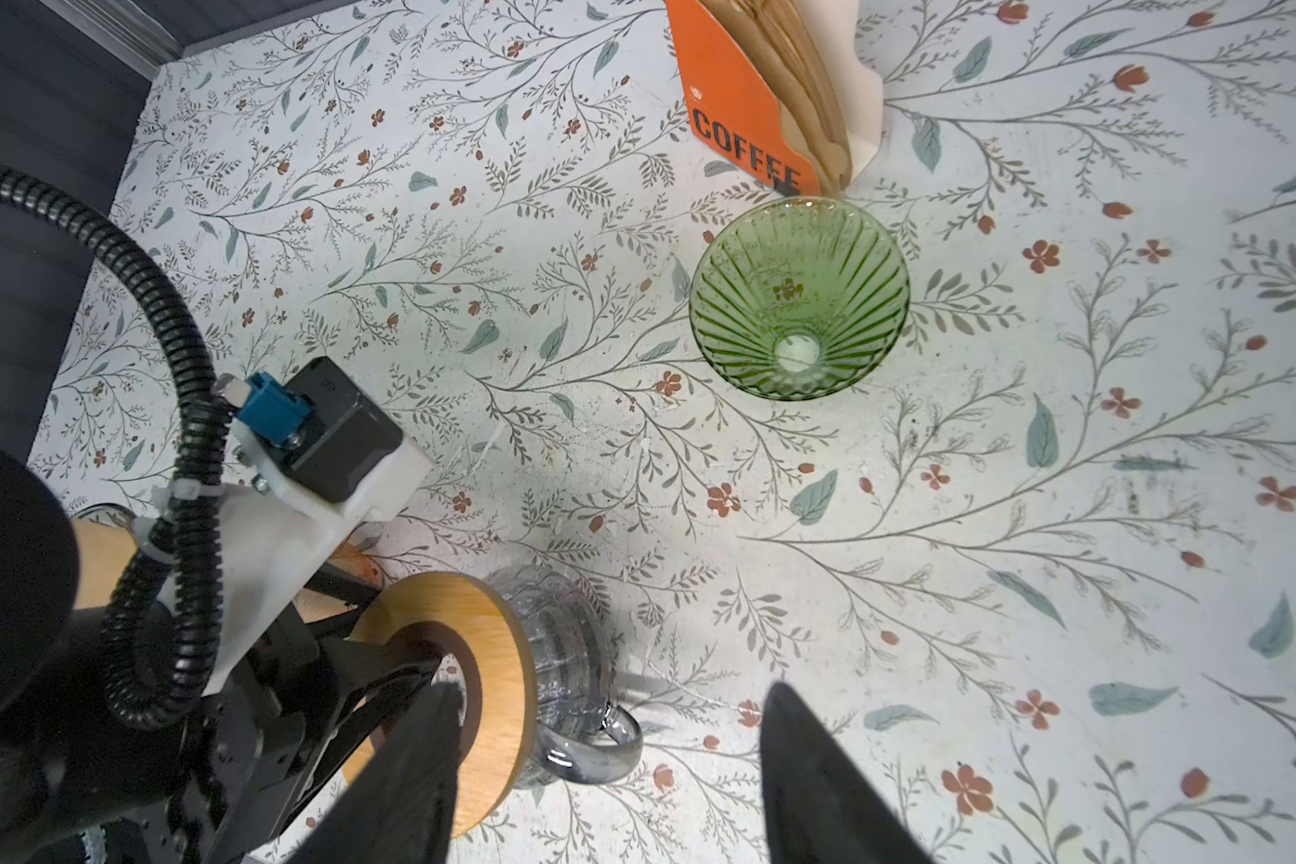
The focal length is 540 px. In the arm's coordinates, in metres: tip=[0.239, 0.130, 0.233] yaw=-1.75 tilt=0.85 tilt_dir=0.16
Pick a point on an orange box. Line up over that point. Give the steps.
Orange box: pixel (727, 106)
Spot straight below the gripper: (752, 629)
Error right in the image ≈ 0.016 m, ignoring height (the point only appears left of the landing spot because of the viewpoint)
Error up in the image ≈ 0.273 m
Image right, in the arm's axes = (cos(yaw), sin(yaw)) = (cos(-1.75), sin(-1.75)) = (-0.178, -0.984)
Image up, in the arm's axes = (-sin(yaw), cos(yaw)) = (0.984, -0.178)
Move = error right · image right + error up · image up = 0.016 · (-0.178, -0.984) + 0.273 · (0.984, -0.178) = (0.266, -0.064) m
Target = tip + move = (0.239, 0.130) + (0.266, -0.064) = (0.505, 0.066) m
Length of the move = √(0.266² + (-0.064)²) = 0.274 m
Lined up already (within 0.02 m)? 0.274 ≥ 0.02, so no
